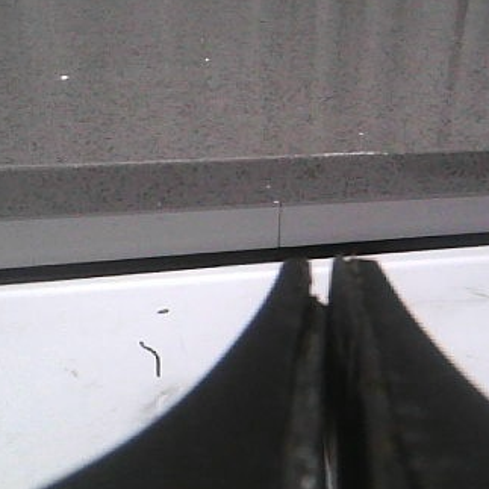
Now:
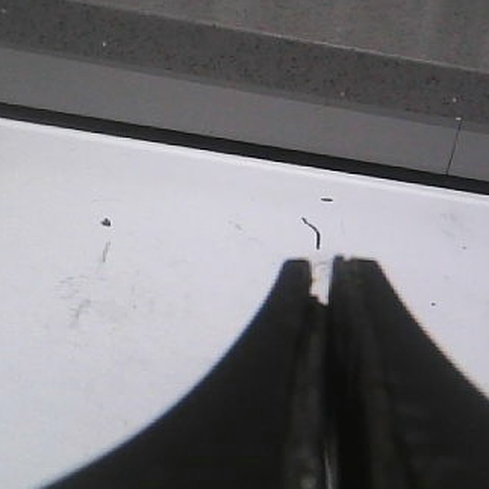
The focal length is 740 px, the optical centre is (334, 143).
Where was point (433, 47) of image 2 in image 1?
[239, 136]
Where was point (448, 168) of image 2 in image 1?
[279, 241]
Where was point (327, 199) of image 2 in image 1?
[163, 310]
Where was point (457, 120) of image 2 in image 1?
[276, 203]
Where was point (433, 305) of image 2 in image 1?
hidden
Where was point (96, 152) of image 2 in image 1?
out of view
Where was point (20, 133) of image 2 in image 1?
out of view
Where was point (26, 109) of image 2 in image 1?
out of view
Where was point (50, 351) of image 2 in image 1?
out of view
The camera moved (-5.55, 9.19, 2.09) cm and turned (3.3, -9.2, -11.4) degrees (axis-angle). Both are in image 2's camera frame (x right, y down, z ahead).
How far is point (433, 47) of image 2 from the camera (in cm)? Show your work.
In image 1: (239, 136)
Lens distortion: small
Without the rotation = (239, 136) rotated by (-3.3, 9.2, 11.4) degrees = (357, 172)
Parallax in y = 172 - 47 = 125 px
Pixels from centre = 172 - 143 = 29 px
Depth = (focal length · move down - pixels from centre · move ahead) / parallax = (740 · 9.19 - 29 · 2.09) / 125 = (6800.6 - 60.61) / 125 = 6739.99 / 125 = 53.9 cm
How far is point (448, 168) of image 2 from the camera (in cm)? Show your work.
In image 1: (279, 241)
Lens distortion: small
Without the rotation = (279, 241) rotated by (-3.3, 9.2, 11.4) degrees = (375, 283)
Parallax in y = 283 - 168 = 115 px
Pixels from centre = 283 - 143 = 140 px
Depth = (focal length · move down - pixels from centre · move ahead) / parallax = (740 · 9.19 - 140 · 2.09) / 115 = (6800.6 - 292.6) / 115 = 6508 / 115 = 56.6 cm
